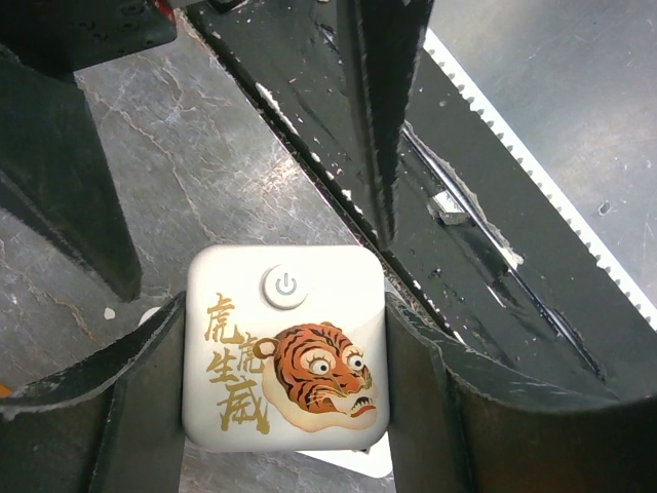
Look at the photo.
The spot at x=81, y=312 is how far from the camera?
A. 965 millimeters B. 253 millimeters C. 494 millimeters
B. 253 millimeters
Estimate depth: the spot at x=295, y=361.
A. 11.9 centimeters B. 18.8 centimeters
A. 11.9 centimeters
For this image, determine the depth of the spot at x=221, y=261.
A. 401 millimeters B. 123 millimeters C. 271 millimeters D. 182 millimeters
B. 123 millimeters
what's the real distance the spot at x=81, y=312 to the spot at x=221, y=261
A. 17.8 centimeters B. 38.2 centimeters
A. 17.8 centimeters
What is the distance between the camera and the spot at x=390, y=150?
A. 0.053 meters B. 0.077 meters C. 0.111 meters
C. 0.111 meters
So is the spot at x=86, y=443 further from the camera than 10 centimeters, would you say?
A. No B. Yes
A. No
